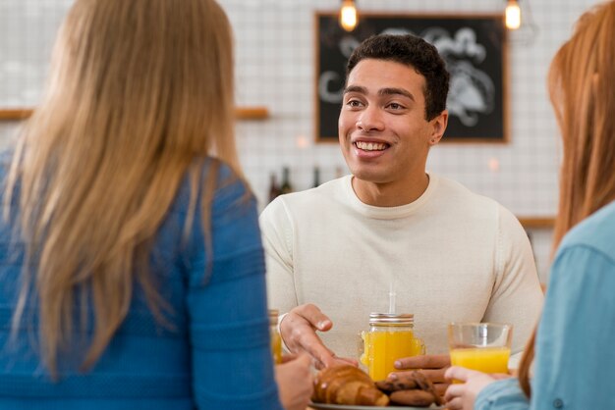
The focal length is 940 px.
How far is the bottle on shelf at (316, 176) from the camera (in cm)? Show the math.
Edges: (317, 166), (316, 187)
Actual size ≈ 10.4 cm
Size in the image = sqrt((317 - 316)^2 + (187 - 166)^2) = 21 px
Distance from the camera = focal length * actual size / size in the image = 940 * 10.4 / 21 = 465.5 cm
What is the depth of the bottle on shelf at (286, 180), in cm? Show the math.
Edges: (283, 167), (287, 193)
Actual size ≈ 13.0 cm
Size in the image = sqrt((287 - 283)^2 + (193 - 167)^2) = 26 px
Distance from the camera = focal length * actual size / size in the image = 940 * 13.0 / 26 = 470.0 cm
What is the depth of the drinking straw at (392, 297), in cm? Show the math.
Edges: (392, 279), (391, 314)
Actual size ≈ 8.0 cm
Size in the image = sqrt((392 - 391)^2 + (314 - 279)^2) = 35 px
Distance from the camera = focal length * actual size / size in the image = 940 * 8.0 / 35 = 214.9 cm
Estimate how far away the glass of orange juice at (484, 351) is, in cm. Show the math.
Edges: (449, 348), (511, 348)
Actual size ≈ 10.3 cm
Size in the image = 511 - 449 = 62 px
Distance from the camera = focal length * actual size / size in the image = 940 * 10.3 / 62 = 156.2 cm
